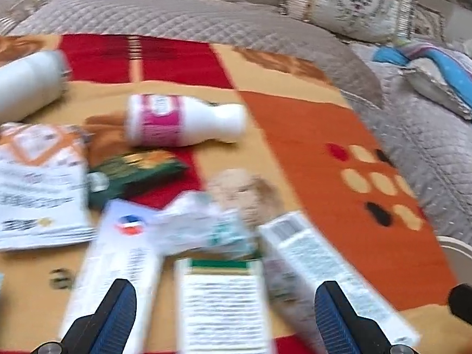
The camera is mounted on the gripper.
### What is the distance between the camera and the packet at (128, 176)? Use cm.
25.2 centimeters from the camera.

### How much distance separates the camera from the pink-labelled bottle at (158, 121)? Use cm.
Maybe 28.0 centimeters.

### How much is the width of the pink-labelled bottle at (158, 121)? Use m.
Just about 0.045 meters.

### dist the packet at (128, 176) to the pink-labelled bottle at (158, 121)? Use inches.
Just about 2.4 inches.

